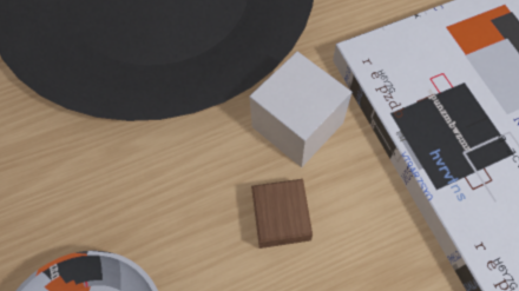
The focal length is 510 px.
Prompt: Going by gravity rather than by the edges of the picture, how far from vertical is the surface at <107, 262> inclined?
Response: 32 degrees.

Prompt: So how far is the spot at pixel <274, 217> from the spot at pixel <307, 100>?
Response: 0.069 m.

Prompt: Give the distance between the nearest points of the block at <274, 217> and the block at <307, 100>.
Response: 0.013 m.

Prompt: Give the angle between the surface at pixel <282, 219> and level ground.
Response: 0 degrees.

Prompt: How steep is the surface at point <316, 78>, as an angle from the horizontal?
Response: 0 degrees.

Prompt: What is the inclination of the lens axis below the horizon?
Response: 66 degrees.

